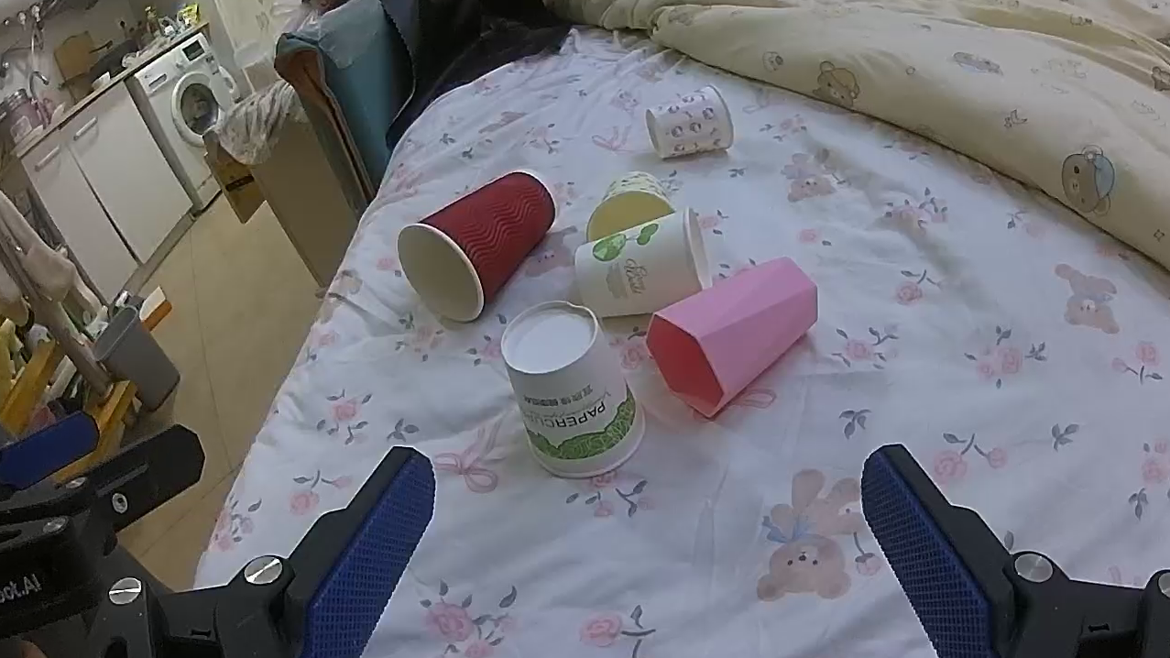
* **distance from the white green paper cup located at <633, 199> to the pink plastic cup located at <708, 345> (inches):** 5.6
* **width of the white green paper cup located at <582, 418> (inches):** 2.2
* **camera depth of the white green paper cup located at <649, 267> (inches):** 14.0
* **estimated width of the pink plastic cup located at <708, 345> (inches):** 2.3
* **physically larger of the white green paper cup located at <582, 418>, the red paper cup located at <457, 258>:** red paper cup
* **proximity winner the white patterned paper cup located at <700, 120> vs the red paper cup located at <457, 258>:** red paper cup
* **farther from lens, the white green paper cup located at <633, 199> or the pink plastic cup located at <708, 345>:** white green paper cup
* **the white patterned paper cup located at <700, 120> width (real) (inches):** 2.3
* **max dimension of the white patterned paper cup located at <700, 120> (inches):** 3.2
